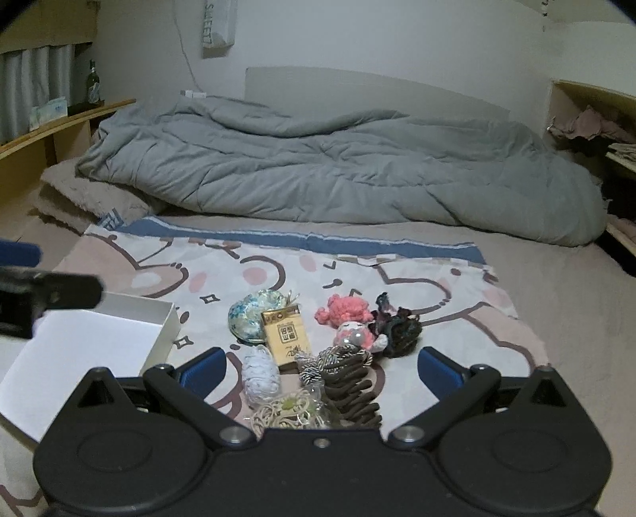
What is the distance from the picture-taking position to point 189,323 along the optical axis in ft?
1.379

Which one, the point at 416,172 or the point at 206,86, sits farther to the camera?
the point at 206,86

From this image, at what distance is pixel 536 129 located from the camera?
1031mm

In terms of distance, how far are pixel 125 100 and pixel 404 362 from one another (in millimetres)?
1453

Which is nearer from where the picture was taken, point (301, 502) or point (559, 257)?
point (301, 502)

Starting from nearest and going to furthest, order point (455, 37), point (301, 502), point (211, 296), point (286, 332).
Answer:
point (301, 502)
point (286, 332)
point (211, 296)
point (455, 37)

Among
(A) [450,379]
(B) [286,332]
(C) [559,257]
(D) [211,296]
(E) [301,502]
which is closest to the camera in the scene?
(E) [301,502]

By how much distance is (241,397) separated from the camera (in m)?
0.331

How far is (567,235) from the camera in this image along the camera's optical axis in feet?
2.371

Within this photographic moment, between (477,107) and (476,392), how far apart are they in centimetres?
135.7

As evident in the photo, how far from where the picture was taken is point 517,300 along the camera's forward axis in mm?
514

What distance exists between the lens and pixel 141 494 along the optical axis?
33 millimetres

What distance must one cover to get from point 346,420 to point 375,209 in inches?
22.46

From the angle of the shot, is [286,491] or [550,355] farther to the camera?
[550,355]

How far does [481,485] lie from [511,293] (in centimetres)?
61.5

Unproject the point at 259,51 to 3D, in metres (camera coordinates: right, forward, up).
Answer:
(-0.262, 0.925, 0.910)

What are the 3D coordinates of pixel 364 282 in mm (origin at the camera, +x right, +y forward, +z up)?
(72, 535, -10)

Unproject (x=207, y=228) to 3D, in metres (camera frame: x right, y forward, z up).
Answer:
(-0.288, 0.687, 0.119)

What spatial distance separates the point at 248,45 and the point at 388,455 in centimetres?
133.7

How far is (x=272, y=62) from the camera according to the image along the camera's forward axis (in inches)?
37.68

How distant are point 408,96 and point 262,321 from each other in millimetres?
1095

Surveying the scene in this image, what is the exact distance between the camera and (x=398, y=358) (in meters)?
0.397

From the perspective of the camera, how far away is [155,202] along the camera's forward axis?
28.77 inches
